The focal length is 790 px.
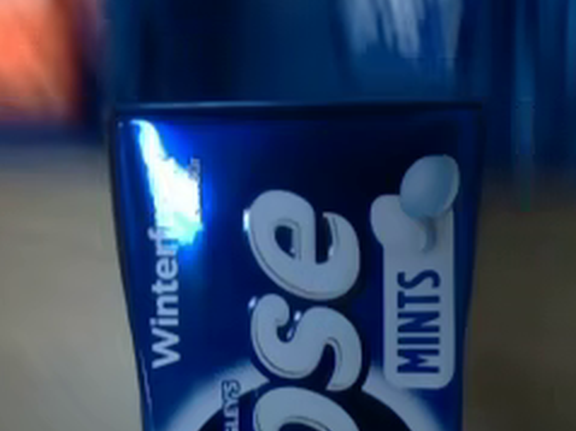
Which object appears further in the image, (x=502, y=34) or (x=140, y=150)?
(x=502, y=34)

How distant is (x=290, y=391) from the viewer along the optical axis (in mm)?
72

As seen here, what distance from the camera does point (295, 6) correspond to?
0.235 metres

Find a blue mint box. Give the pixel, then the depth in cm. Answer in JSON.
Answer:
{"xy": [307, 319], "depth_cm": 7.2}

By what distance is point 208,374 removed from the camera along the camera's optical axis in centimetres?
7.3

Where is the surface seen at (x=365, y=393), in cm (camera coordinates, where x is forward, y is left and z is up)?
(7.1, -0.7, -1.6)

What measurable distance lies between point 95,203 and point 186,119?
0.186 metres

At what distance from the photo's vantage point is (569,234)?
23.6 cm

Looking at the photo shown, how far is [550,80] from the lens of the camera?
0.228 meters

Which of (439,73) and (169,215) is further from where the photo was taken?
(439,73)

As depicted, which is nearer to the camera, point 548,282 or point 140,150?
point 140,150

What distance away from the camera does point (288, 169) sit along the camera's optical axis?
0.241 feet

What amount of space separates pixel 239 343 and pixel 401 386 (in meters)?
0.015

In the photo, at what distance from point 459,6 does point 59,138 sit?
12.1cm

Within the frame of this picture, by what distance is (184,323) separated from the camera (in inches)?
2.90

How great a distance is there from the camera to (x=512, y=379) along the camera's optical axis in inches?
9.23

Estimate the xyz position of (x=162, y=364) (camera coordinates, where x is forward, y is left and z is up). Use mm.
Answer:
(74, 12, -14)
